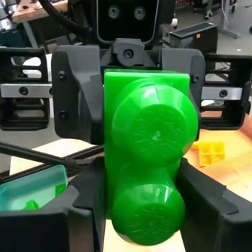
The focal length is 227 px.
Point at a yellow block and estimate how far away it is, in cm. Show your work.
Position in the image: (210, 152)
Edge pixels: (198, 153), (225, 153)
Size in the image = 225 - 198 = 27 px
Physical size: about 6.6 cm
Distance = focal length * physical size / size in the image = 227 * 6.6 / 27 = 55.5 cm
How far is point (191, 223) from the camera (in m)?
0.076
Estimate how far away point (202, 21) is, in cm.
384.7
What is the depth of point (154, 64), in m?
0.167
